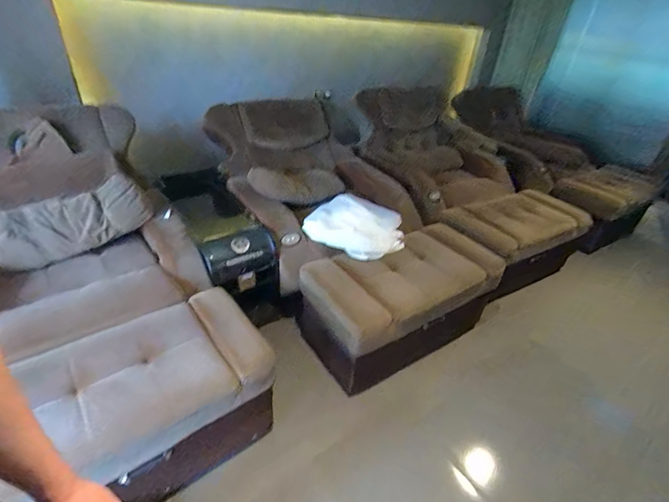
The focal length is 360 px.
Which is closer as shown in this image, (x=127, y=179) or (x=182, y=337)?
(x=182, y=337)

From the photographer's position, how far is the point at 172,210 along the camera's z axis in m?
1.680

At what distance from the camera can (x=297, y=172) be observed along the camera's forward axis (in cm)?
204.2

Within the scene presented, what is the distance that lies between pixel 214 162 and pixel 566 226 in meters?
2.099

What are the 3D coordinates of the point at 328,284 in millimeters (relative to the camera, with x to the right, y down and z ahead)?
(-24, 145, 1545)

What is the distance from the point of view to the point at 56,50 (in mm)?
1737

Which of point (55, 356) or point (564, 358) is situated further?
point (564, 358)

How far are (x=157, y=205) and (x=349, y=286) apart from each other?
3.135 feet

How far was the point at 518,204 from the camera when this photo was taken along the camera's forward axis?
2.330m

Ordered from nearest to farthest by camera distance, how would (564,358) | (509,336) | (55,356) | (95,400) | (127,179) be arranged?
(95,400), (55,356), (127,179), (564,358), (509,336)

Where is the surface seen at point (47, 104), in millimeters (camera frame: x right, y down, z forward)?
(-1315, -675, 1647)

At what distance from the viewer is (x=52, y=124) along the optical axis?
1.594m

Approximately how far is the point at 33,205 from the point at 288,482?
59.51 inches

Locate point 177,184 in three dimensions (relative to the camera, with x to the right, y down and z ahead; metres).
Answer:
(-0.985, -0.417, 2.249)

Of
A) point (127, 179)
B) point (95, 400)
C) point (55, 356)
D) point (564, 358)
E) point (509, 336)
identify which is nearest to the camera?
point (95, 400)

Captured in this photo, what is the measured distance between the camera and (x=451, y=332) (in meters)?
1.586

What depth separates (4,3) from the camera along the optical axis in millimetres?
1584

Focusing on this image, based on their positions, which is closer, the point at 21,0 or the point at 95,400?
the point at 95,400

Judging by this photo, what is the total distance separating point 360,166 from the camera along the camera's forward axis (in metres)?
2.326

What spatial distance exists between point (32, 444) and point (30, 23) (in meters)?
2.086

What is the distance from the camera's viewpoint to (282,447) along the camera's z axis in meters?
1.590

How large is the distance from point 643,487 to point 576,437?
25.2 cm

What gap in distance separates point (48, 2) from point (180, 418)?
202.8 cm
